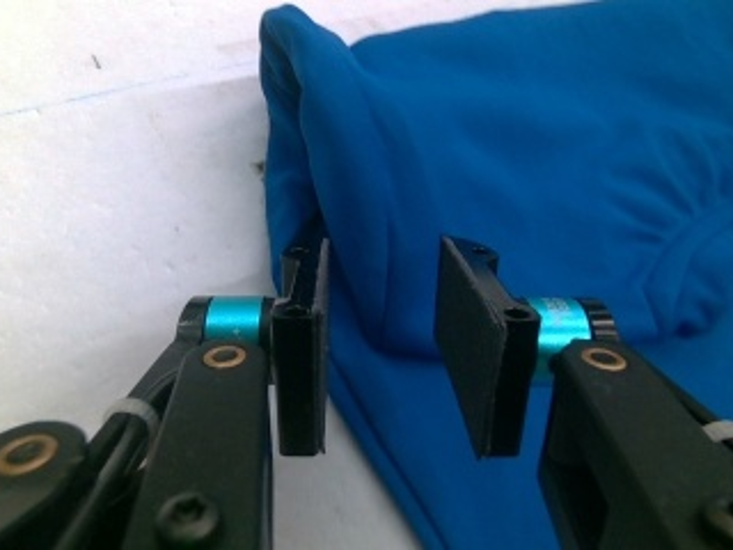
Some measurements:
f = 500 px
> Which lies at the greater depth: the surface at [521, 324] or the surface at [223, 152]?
surface at [223, 152]
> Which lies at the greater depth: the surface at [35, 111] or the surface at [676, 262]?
surface at [676, 262]
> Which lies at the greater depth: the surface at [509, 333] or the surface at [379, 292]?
surface at [379, 292]
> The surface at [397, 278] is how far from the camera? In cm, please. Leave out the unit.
11.4
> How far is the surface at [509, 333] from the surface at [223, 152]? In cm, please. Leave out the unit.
10.0
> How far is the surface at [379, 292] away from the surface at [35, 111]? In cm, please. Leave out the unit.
10.3
